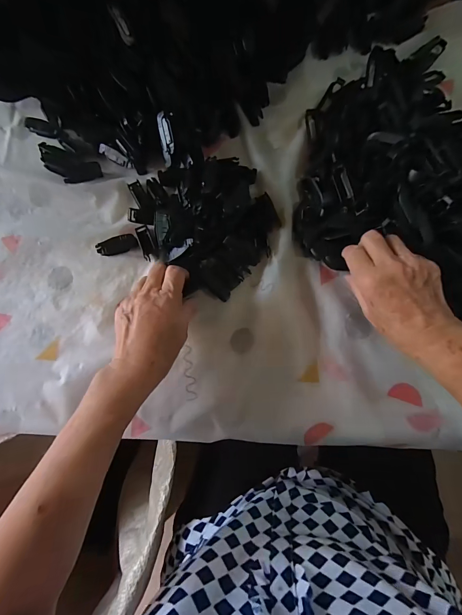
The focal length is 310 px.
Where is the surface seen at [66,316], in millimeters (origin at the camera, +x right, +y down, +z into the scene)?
(-201, 11, 380)

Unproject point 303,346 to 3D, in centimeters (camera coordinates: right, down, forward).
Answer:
(8.6, 4.6, 36.6)

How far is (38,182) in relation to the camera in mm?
410

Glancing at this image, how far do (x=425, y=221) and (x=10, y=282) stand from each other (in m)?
0.504

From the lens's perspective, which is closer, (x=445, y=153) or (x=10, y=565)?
(x=10, y=565)

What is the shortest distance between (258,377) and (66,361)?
9.02 inches

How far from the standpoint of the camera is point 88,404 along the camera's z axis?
28.9cm

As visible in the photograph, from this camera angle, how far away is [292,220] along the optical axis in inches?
15.57

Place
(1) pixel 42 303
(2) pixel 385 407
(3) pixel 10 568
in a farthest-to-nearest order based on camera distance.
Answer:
1. (1) pixel 42 303
2. (2) pixel 385 407
3. (3) pixel 10 568

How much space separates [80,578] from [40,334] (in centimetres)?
45.5

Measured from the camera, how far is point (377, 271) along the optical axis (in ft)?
0.988

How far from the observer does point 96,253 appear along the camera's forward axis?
1.294 feet

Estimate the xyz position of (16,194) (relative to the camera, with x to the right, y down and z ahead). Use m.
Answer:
(-0.286, -0.151, 0.412)

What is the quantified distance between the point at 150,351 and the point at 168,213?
181mm

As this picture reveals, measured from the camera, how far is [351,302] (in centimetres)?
37.1

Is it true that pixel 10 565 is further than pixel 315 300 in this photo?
No

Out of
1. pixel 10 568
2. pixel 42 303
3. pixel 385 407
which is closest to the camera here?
pixel 10 568

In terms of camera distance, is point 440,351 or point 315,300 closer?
point 440,351

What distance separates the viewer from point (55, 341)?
375mm

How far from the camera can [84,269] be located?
1.296 feet

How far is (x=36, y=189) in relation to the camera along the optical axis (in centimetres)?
41.1

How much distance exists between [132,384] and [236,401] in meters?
0.124

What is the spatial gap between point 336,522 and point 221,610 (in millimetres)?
157
